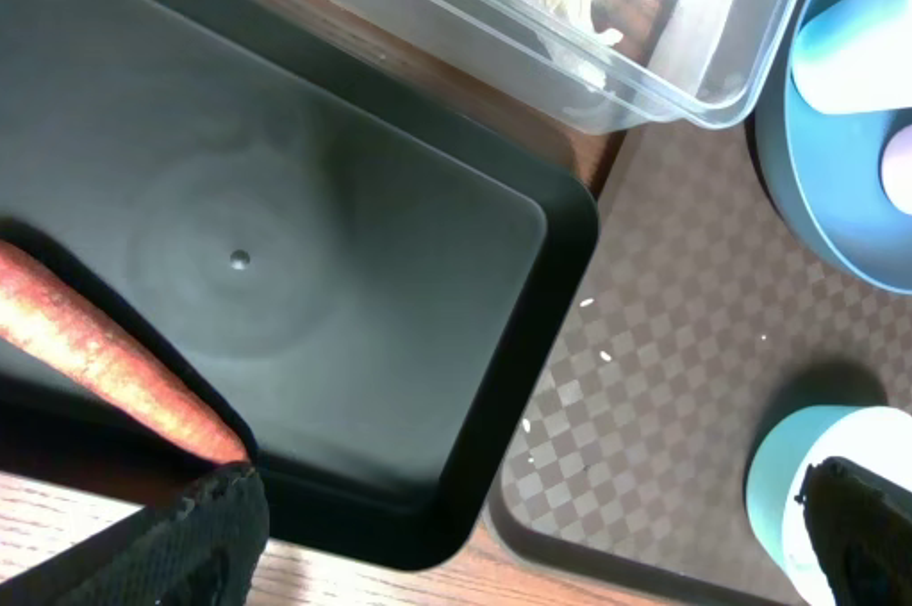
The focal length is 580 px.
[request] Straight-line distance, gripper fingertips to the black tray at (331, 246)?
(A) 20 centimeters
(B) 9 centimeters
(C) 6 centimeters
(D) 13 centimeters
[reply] A
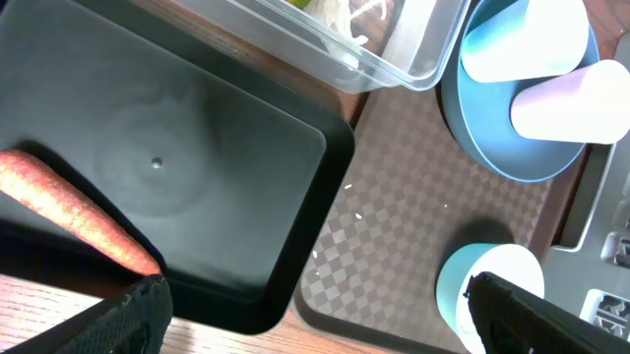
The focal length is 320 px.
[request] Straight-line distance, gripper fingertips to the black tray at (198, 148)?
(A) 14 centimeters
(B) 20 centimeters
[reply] B
